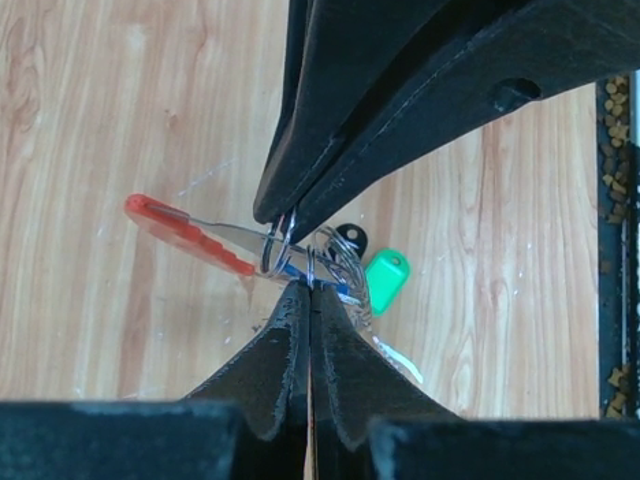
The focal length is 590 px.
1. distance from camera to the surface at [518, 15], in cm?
7.9 centimetres
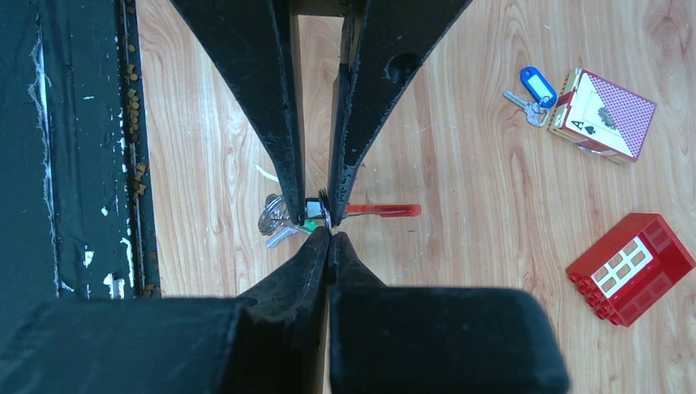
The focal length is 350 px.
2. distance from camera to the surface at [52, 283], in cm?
31.0 centimetres
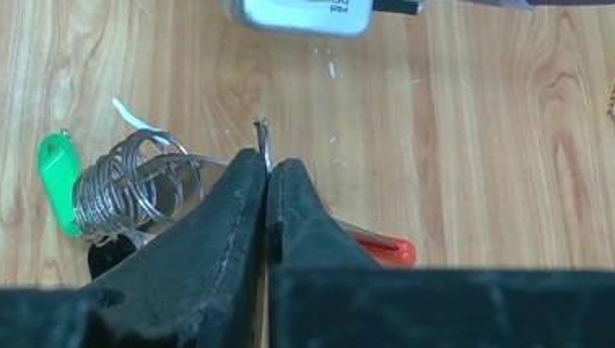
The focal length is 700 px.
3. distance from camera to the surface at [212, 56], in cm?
35.2 centimetres
